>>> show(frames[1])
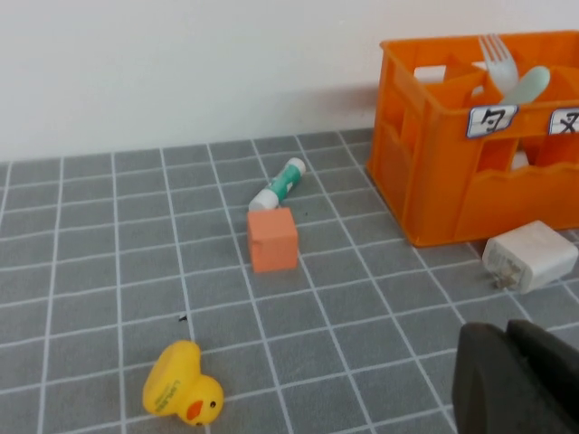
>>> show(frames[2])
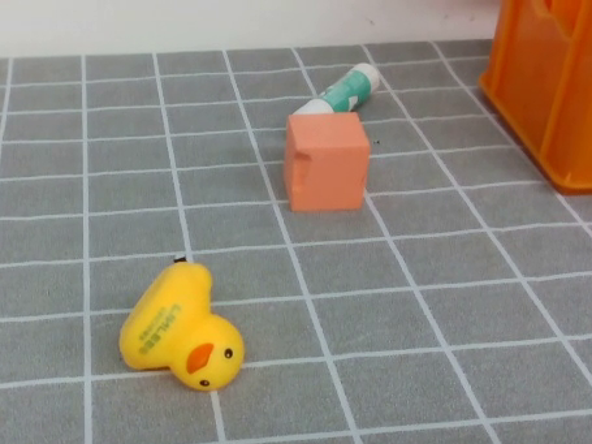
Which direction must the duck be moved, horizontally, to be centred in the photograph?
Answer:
Right.
